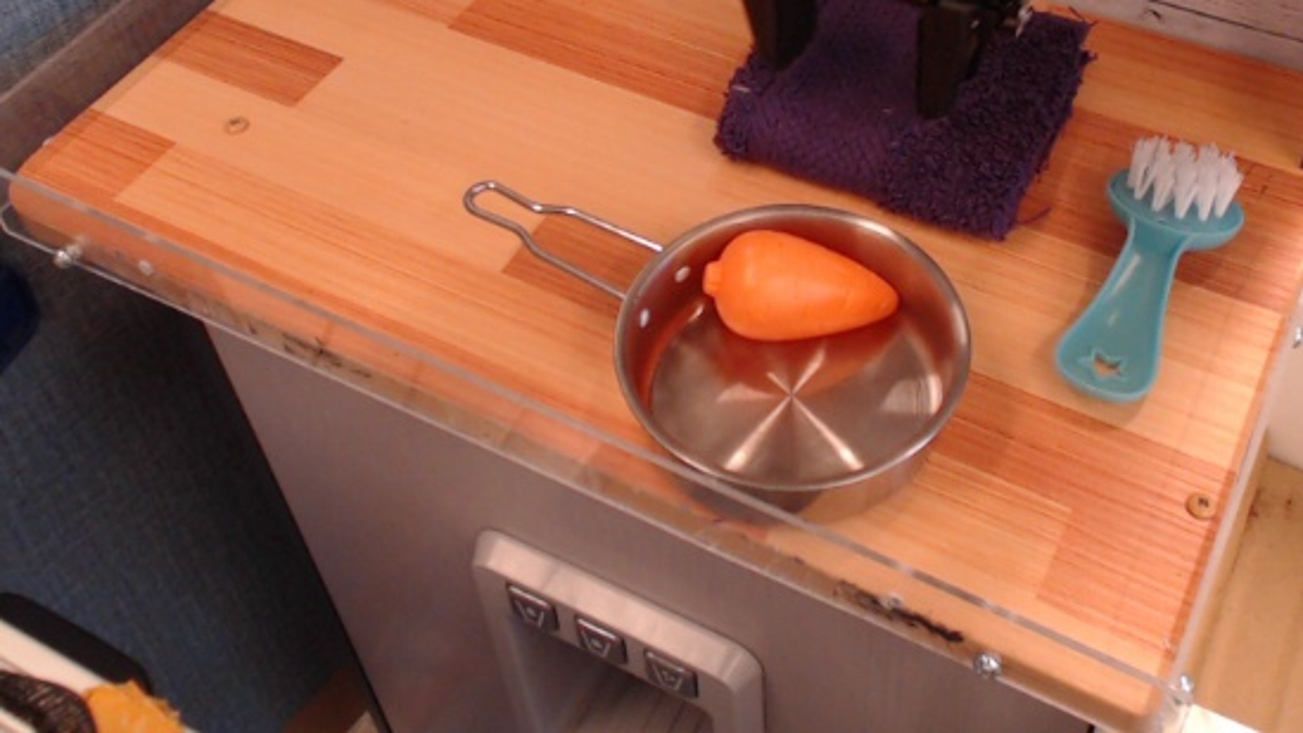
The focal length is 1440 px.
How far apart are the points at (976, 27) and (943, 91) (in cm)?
2.5
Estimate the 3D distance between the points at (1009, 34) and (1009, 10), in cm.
0.9
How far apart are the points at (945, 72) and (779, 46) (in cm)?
6.0
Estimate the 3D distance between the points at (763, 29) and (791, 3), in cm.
1.2
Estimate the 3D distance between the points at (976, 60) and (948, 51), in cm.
3.2
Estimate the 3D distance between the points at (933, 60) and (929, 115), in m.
0.024
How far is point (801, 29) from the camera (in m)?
0.474
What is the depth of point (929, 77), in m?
0.435
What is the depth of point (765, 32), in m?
0.459
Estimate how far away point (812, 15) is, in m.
0.479
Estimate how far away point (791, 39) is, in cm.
47.0
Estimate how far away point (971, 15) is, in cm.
41.2
